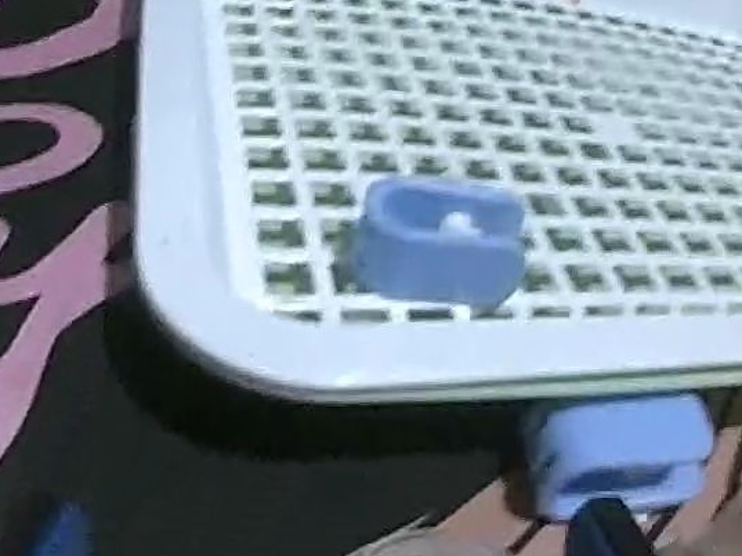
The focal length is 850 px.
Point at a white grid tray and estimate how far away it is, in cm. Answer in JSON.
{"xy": [686, 144], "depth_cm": 28.7}
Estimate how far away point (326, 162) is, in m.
0.24
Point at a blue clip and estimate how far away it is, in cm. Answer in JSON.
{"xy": [433, 238], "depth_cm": 18.7}
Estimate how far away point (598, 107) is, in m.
0.29
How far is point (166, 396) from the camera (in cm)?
18.1
